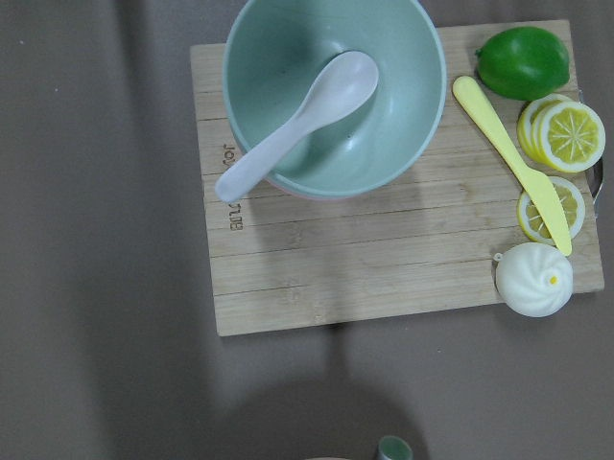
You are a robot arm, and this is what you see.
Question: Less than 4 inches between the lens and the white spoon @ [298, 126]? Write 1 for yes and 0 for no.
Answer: 0

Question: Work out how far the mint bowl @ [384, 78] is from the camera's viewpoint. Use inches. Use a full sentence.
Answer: Along the camera's viewing axis, the mint bowl @ [384, 78] is 12 inches out.

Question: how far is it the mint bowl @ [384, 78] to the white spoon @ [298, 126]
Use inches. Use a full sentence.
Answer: Taking depth into account, the mint bowl @ [384, 78] and the white spoon @ [298, 126] are 3 inches apart.

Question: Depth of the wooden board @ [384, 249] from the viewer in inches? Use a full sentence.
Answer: The depth of the wooden board @ [384, 249] is 14 inches.

